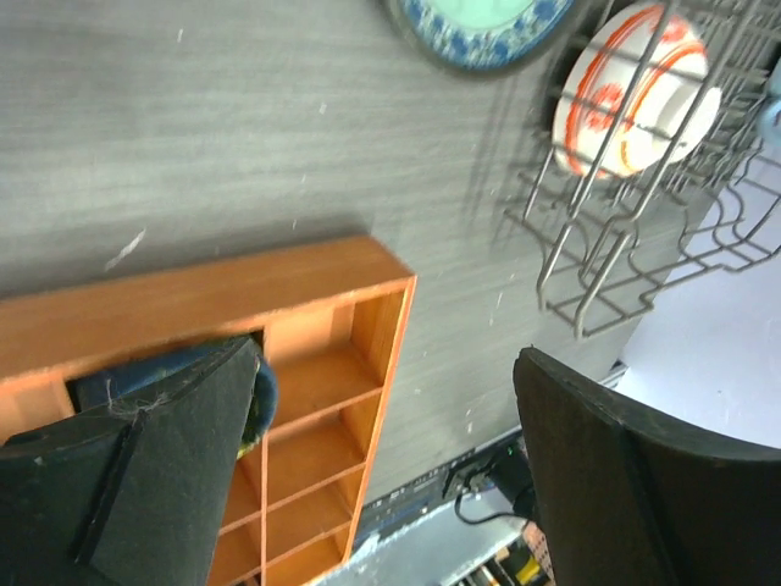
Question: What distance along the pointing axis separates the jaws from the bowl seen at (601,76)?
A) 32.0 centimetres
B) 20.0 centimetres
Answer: B)

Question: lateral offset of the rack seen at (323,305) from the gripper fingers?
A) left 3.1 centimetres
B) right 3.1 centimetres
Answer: A)

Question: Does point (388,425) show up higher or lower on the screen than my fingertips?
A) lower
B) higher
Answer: A)

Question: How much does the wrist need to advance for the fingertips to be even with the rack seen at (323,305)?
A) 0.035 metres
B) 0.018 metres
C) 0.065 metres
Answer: C)

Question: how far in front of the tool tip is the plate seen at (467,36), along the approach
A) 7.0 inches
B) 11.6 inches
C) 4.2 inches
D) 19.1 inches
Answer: A)

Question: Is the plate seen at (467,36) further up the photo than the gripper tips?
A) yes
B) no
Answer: A)

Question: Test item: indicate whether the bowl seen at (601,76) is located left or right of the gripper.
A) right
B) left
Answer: A)

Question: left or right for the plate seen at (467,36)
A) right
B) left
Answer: A)

